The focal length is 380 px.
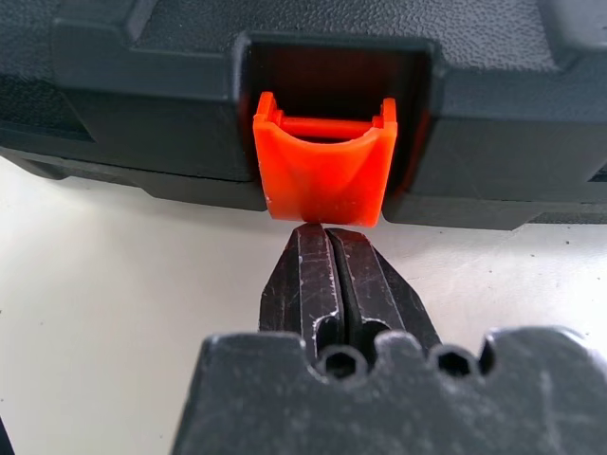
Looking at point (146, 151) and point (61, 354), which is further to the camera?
point (61, 354)

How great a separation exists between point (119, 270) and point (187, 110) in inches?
2.93

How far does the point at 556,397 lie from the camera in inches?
1.77

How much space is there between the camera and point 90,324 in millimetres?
114

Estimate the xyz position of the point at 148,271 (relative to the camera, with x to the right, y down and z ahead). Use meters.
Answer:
(-0.049, 0.016, 0.119)

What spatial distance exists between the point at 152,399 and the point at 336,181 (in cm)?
8.3

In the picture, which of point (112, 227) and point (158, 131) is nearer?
point (158, 131)

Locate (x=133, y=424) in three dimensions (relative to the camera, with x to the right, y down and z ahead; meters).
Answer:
(-0.047, 0.056, 0.103)

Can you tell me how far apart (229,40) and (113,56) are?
2.1 centimetres

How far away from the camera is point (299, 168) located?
7.0cm

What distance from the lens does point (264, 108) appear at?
69 mm

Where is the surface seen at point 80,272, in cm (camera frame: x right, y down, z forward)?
(-7.2, 1.7, 12.1)

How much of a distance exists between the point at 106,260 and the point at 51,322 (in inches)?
0.97

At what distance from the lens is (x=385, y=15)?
0.064 m

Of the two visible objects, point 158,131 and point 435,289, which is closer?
point 158,131

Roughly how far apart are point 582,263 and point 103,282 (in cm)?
14.8

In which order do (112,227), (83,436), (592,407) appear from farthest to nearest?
(112,227), (83,436), (592,407)

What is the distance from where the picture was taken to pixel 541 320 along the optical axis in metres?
0.106

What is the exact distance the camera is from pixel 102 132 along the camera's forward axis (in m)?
0.076

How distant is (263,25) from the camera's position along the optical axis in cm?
6.5

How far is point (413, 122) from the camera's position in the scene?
0.232ft

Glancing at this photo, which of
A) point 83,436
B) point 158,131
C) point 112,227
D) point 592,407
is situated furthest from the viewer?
point 112,227

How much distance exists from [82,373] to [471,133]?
120 millimetres
